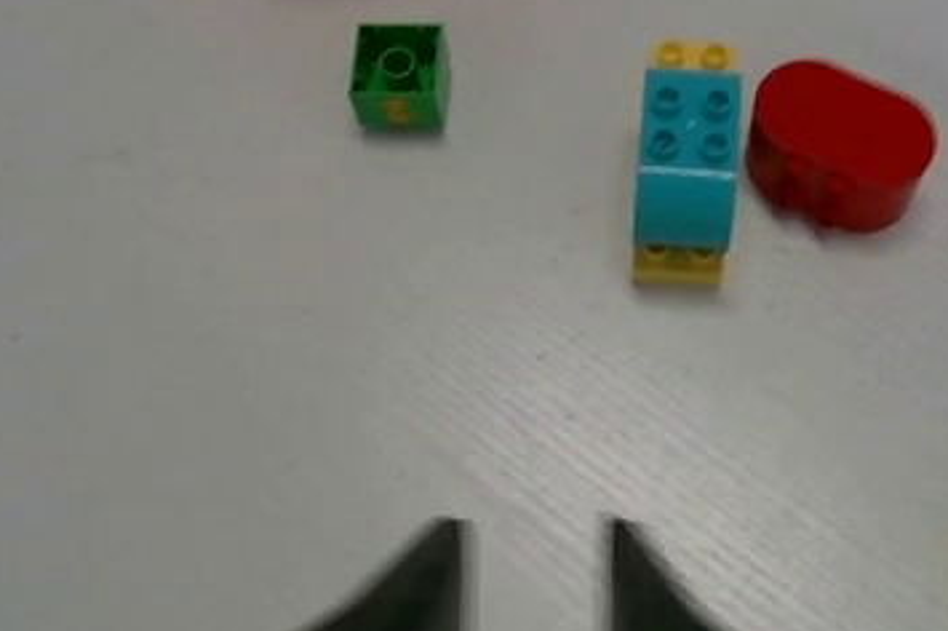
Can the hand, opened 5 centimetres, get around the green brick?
Yes.
